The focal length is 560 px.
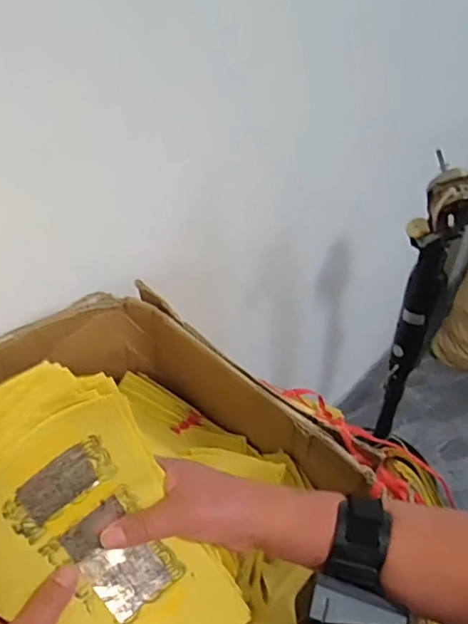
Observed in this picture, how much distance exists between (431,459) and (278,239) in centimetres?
119.2

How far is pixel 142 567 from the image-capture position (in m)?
0.359

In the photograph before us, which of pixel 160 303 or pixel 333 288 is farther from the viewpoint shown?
pixel 333 288

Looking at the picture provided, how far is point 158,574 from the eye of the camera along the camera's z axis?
361 millimetres

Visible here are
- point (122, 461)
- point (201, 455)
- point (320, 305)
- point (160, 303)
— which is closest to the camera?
point (122, 461)

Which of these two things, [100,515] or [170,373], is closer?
[100,515]

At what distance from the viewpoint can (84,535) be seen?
1.131 feet

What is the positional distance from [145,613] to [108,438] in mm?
127

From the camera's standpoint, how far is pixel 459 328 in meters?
1.874

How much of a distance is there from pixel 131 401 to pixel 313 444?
0.277m

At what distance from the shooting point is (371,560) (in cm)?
35.3

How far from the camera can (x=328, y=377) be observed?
1484 mm

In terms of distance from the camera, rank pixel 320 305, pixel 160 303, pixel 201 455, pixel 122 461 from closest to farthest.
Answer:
pixel 122 461, pixel 201 455, pixel 160 303, pixel 320 305

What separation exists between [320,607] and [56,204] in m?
1.604

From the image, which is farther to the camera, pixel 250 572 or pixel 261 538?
pixel 250 572

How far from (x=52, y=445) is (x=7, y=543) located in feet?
0.196

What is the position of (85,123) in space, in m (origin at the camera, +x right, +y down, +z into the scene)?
(-0.513, -0.631, 2.080)

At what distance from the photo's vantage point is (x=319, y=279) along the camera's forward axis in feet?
4.259

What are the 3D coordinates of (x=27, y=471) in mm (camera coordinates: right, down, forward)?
(-115, 90, 303)

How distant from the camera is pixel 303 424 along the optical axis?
561 mm

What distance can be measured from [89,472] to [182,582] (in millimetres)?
108

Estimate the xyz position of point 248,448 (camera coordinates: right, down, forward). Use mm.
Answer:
(18, 173, 679)

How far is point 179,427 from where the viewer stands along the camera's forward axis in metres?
0.728
